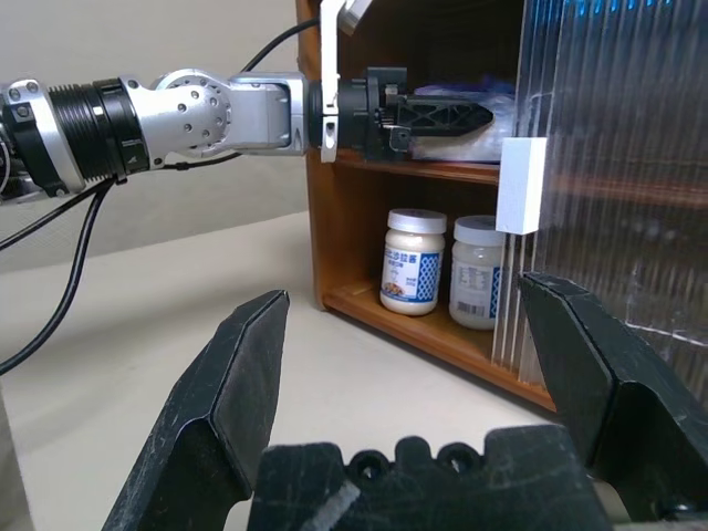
Question: Would a ruler show the bottle located at (414, 238) as wider than 3.1 cm? (yes/no)
Answer: yes

Question: From end to end, how long is the bottle located at (414, 238)? Round it.
Answer: Around 10 cm long.

